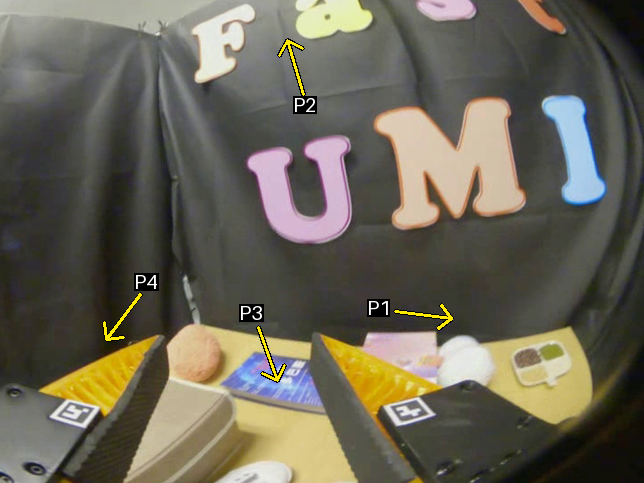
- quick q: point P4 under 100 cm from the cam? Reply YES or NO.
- YES.
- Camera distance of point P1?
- Around 75 cm.
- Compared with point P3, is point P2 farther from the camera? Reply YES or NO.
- YES.
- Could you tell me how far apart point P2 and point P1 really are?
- Around 107 cm.
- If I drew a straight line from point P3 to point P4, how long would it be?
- Around 54 cm.
